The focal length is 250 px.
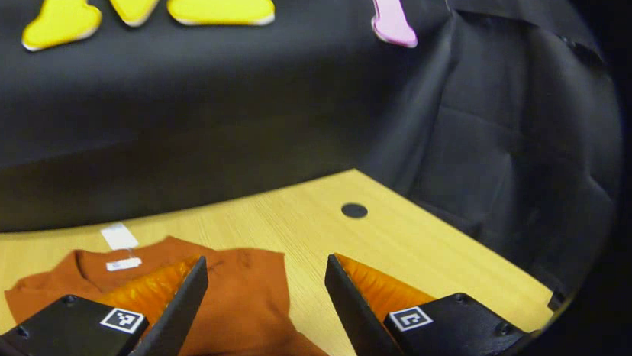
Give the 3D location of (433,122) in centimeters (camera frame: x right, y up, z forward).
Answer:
(39.4, 19.5, 72.2)

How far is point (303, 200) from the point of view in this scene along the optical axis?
494mm

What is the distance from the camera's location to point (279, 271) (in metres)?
0.312

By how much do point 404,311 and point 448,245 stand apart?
40.1 cm

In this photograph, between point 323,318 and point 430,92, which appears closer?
point 323,318

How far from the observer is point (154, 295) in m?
0.082

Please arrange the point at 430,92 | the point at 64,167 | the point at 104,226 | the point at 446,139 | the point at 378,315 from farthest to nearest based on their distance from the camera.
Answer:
the point at 446,139 > the point at 430,92 > the point at 104,226 > the point at 64,167 > the point at 378,315

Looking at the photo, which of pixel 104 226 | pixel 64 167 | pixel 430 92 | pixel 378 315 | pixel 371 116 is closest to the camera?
pixel 378 315

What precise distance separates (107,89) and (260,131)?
0.804ft

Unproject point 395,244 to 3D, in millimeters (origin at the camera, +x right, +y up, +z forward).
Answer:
(143, -131, 399)

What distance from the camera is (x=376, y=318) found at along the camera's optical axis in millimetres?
81

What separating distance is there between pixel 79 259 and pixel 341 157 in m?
0.563

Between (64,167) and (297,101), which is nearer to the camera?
(64,167)

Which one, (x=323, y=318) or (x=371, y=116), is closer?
(x=323, y=318)

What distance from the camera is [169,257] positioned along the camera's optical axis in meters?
0.284

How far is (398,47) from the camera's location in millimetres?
453

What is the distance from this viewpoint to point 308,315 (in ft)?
0.828

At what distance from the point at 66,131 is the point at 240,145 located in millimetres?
272

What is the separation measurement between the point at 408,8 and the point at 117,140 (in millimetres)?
676

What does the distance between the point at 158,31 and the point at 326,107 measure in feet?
1.030

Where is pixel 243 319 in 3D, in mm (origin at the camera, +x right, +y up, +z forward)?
(-71, -182, 222)

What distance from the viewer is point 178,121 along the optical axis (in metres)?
0.283

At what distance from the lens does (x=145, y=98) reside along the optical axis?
9.28 inches
